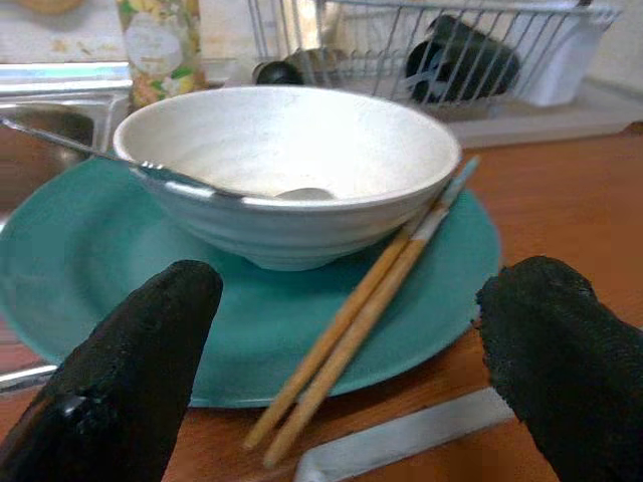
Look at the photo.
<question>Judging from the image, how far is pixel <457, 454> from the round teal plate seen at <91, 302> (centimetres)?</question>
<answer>15.1 centimetres</answer>
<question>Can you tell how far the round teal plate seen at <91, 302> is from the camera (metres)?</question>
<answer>0.165 metres</answer>
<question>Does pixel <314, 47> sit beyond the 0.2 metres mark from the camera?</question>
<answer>yes</answer>
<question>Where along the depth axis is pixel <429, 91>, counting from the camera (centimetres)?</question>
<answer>41.3 centimetres</answer>
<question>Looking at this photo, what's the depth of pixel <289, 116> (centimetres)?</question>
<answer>26.0 centimetres</answer>
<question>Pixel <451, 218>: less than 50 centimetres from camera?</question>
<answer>yes</answer>
